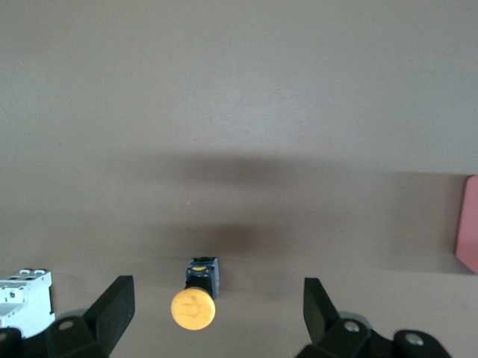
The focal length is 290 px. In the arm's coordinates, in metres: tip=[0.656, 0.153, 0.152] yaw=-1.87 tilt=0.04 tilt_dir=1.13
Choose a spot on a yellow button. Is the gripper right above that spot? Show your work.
Yellow button: at (193, 309)
Spot straight below the gripper: (234, 218)
Gap right in the image: about -0.033 m
Gap up in the image: about -0.062 m
Image right, in the arm's axes = (cos(yaw), sin(yaw)) = (cos(-1.87), sin(-1.87)) = (-0.295, -0.956)
Image up, in the arm's axes = (-sin(yaw), cos(yaw)) = (0.956, -0.295)
Move = gap right * image right + gap up * image up = -0.033 * (-0.295, -0.956) + (-0.062) * (0.956, -0.295) = (-0.050, 0.050) m
New position = tip + move = (0.656, 0.153) + (-0.050, 0.050) = (0.606, 0.203) m
Length of the move = sqrt((-0.050)^2 + 0.050^2) = 0.071 m
Lined up (within 0.02 m)? 0.071 >= 0.02, so no
